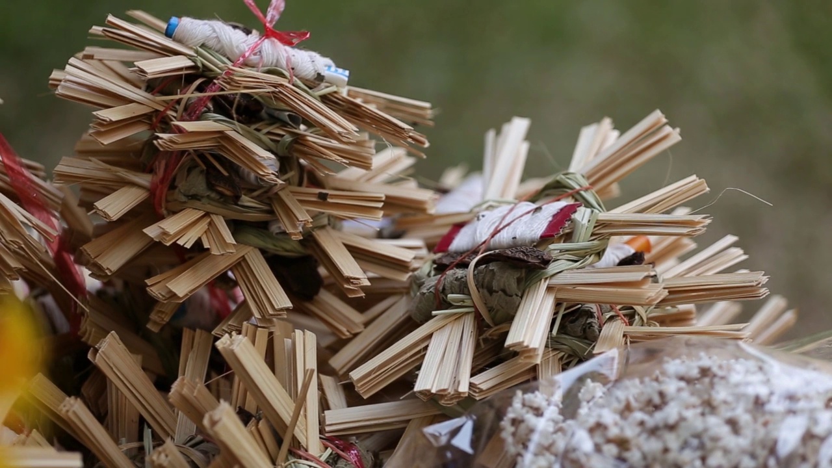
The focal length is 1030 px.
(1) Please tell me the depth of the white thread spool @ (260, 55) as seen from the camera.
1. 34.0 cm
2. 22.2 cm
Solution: 1
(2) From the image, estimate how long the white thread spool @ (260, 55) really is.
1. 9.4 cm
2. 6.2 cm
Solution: 2
